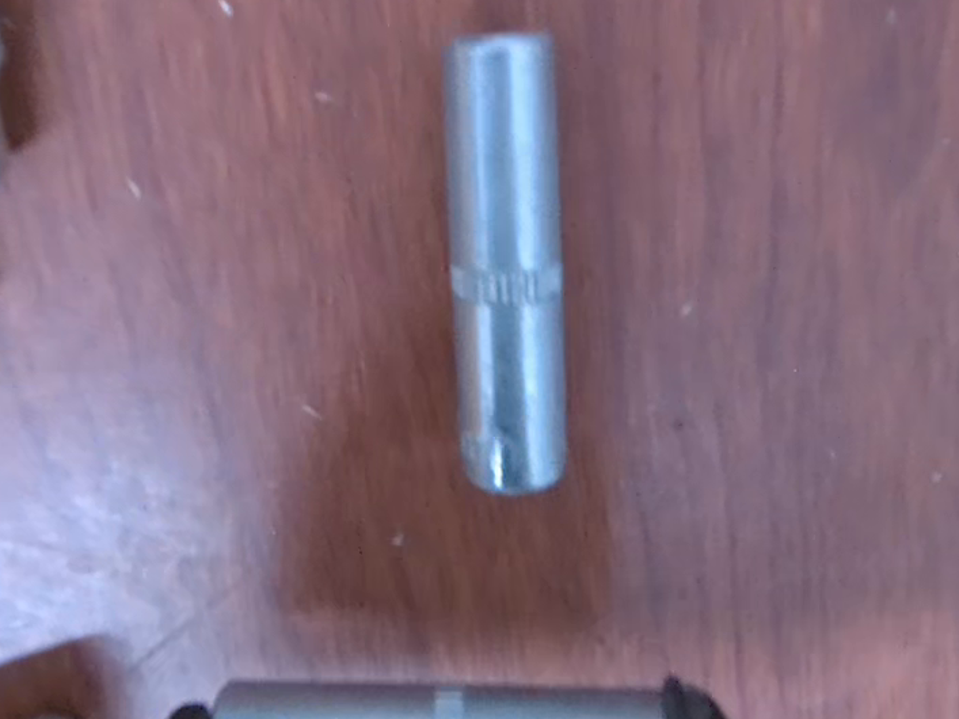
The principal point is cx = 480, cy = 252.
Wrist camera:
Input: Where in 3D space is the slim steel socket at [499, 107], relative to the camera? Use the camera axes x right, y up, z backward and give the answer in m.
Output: (0.004, 0.012, -0.089)
